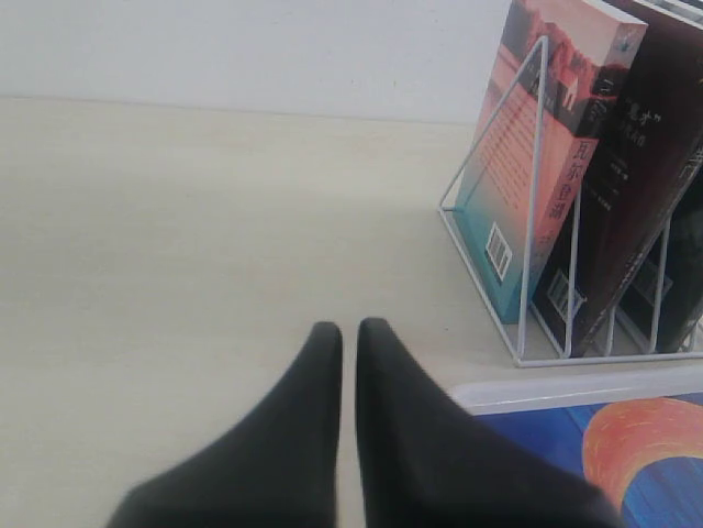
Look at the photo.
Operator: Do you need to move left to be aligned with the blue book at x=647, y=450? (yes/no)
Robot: no
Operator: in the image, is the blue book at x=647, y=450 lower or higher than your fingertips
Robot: lower
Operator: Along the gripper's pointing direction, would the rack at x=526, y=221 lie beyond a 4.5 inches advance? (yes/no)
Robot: yes
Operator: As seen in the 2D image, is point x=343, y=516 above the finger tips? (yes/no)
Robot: no
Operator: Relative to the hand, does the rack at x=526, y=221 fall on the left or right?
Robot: right
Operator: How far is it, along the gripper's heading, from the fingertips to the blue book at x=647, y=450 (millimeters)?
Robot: approximately 151 millimeters
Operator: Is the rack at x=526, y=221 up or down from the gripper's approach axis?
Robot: down
